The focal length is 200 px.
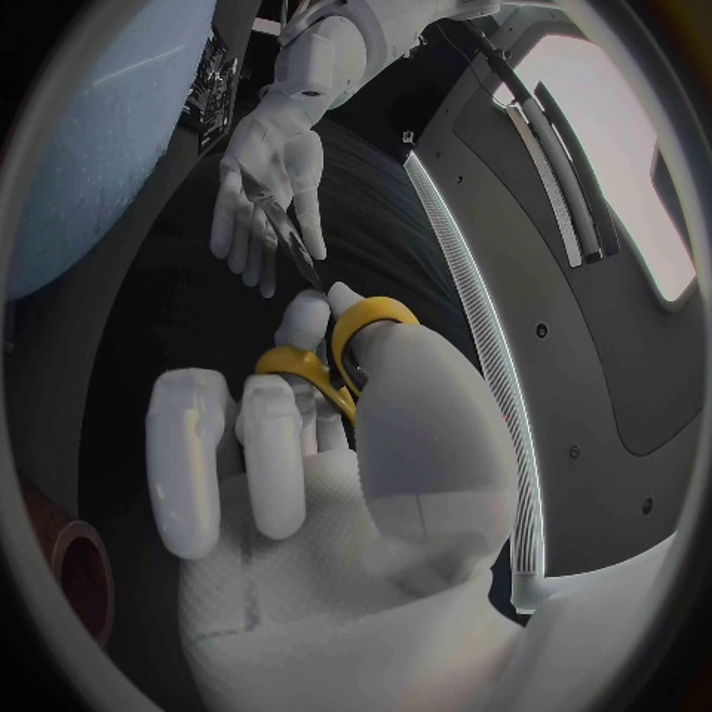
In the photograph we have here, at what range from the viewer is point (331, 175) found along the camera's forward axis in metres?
1.10

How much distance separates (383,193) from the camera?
1359mm

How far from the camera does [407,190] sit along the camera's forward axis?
1.65 meters

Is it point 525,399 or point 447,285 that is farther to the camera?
point 447,285

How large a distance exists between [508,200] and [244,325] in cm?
177.4

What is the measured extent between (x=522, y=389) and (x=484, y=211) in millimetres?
1103

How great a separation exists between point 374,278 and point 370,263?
7.5cm

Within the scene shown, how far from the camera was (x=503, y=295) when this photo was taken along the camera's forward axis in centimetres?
109.1

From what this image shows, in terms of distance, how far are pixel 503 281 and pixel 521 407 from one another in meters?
0.68

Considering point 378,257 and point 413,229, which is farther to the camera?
point 413,229

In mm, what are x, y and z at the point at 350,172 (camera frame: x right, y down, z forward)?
(0, -1078, 1240)

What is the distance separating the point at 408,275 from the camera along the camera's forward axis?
1098 millimetres

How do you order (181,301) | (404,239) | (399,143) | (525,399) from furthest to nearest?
(399,143) > (404,239) > (525,399) > (181,301)

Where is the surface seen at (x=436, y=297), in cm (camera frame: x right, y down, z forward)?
(54.4, -29.3, 117.6)

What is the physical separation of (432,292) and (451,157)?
1372 millimetres

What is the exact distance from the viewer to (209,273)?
0.53m

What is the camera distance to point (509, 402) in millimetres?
994

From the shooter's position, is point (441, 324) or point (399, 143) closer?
point (441, 324)

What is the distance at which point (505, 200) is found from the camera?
1054 millimetres

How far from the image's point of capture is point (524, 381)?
0.94 m

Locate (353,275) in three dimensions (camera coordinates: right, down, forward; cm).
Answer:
(1.3, -28.8, 86.9)

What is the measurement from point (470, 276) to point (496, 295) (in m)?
0.23

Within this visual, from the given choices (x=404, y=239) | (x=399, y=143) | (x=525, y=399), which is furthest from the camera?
(x=399, y=143)
